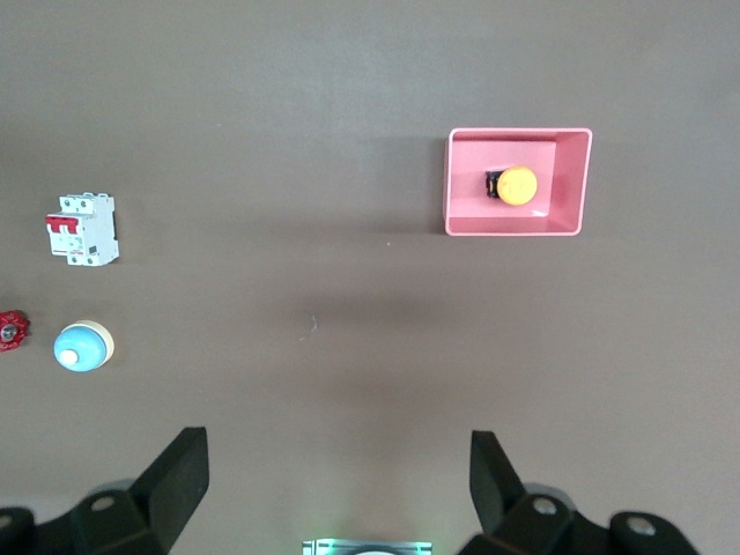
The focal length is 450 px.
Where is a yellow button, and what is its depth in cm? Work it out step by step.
Pixel: (517, 182)
Edge pixels: (497, 186), (537, 186)
Span in pixels = 537 - 497 = 40 px
Actual span ≈ 3.9 cm
Distance = focal length · actual span / span in pixels = 450 · 3.9 / 40 = 43.9 cm
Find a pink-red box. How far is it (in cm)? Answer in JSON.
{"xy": [556, 153], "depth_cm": 51.0}
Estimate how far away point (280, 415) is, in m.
0.607
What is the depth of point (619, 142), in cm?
51.6
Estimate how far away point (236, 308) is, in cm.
56.6
